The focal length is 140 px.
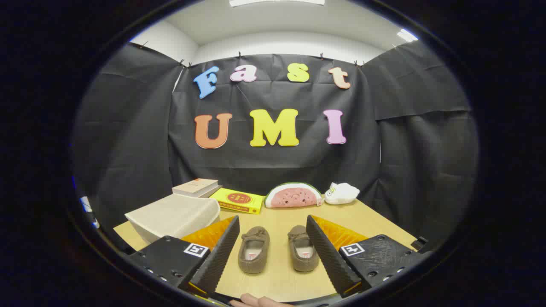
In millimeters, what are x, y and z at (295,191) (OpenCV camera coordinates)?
(95, 208, 669)

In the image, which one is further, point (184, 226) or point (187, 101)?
point (187, 101)

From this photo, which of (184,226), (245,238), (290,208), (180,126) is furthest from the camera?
(180,126)

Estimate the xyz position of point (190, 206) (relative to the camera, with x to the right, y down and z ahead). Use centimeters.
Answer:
(-25.5, 17.2, 32.0)

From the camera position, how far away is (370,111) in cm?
97.7

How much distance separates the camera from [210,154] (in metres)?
0.989

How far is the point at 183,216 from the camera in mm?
252

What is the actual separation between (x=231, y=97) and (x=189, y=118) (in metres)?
0.437

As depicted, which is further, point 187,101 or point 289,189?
point 187,101

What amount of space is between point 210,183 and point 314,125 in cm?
85.2

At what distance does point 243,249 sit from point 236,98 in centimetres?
111.9

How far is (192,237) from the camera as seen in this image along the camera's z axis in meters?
0.079

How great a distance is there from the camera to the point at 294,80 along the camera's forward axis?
99.6 centimetres

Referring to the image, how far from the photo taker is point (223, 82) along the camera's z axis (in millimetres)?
1004

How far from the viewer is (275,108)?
0.990 metres

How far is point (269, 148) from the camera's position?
98.6 centimetres

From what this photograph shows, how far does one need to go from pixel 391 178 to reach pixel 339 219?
745mm
